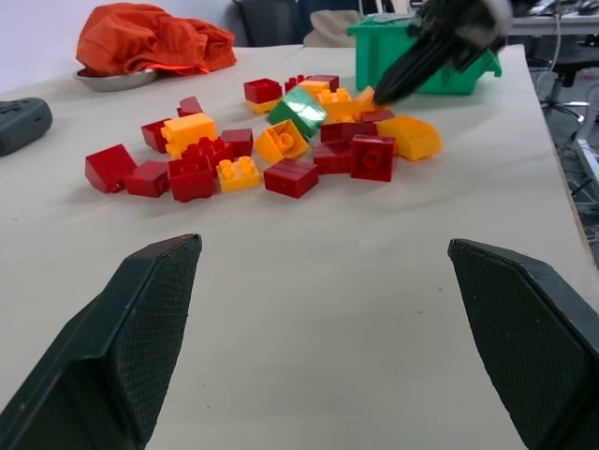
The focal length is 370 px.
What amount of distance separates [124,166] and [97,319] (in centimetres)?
28.2

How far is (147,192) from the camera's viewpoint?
0.981 ft

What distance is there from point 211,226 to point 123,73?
499mm

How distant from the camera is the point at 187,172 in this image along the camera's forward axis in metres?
0.289

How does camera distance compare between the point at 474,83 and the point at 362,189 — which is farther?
the point at 474,83

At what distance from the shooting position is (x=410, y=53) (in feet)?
0.990

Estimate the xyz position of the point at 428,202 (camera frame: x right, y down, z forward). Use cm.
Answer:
(9.2, -1.8, 26.5)

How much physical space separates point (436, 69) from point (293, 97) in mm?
134

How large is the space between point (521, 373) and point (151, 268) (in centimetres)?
7.5

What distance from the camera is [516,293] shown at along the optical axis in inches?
2.88

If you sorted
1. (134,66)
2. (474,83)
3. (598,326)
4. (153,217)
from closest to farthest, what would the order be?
(598,326) → (153,217) → (474,83) → (134,66)

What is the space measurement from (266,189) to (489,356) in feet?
0.763

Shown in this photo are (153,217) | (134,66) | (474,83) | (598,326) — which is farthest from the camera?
(134,66)

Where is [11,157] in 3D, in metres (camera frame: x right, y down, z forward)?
(-0.327, -0.078, 0.412)

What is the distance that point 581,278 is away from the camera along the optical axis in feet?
0.642

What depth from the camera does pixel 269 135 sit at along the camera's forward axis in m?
0.320

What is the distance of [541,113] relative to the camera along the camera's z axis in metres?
0.391

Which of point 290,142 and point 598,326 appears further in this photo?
point 290,142

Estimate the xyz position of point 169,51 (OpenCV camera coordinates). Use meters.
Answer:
(-0.232, -0.313, 0.651)

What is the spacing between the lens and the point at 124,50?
59.7 cm

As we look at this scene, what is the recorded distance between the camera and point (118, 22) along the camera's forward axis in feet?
1.946

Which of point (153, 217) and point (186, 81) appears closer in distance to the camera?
point (153, 217)

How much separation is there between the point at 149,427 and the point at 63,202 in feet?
0.981
